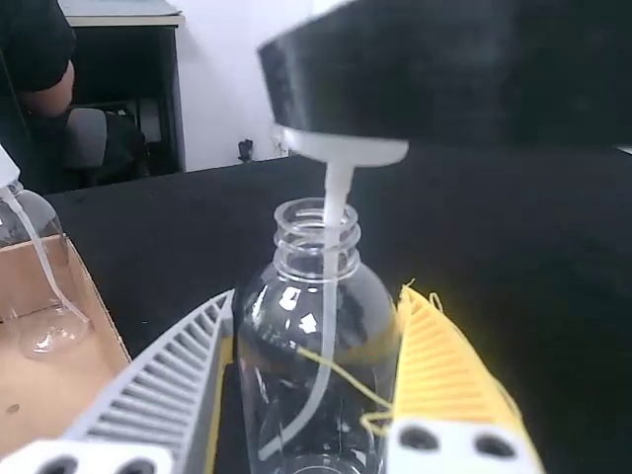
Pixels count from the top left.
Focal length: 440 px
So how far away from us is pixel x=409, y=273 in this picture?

46.4 centimetres

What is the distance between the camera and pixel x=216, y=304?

12.6 centimetres

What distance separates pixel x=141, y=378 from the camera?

9.5 centimetres

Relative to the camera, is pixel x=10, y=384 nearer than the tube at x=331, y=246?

no

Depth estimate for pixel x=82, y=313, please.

39.7 centimetres

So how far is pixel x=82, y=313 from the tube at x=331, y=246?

35.9 centimetres

